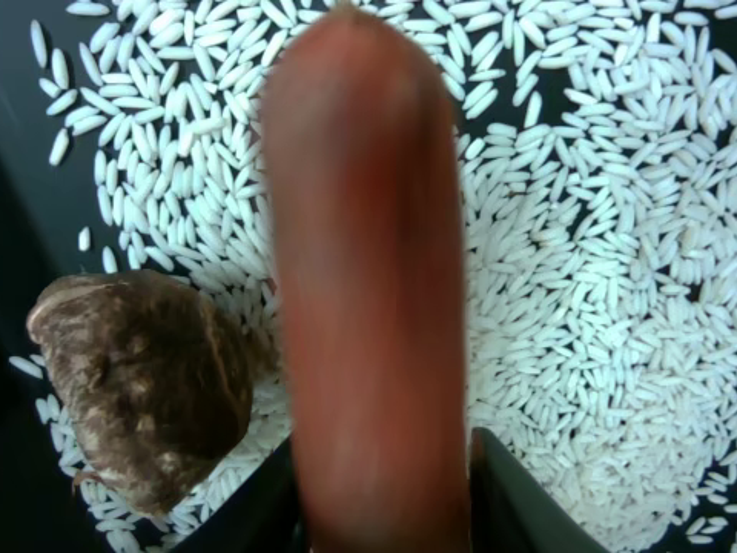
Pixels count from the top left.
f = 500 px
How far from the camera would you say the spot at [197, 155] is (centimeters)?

Estimated at 9.2cm.

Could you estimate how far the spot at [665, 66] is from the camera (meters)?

0.089m from the camera.

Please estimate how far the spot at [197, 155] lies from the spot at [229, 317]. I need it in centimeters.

Looks like 3.2cm.

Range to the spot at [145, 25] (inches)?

3.4in or so.

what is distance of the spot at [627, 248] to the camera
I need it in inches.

Close to 3.9in.

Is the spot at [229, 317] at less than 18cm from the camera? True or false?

True.

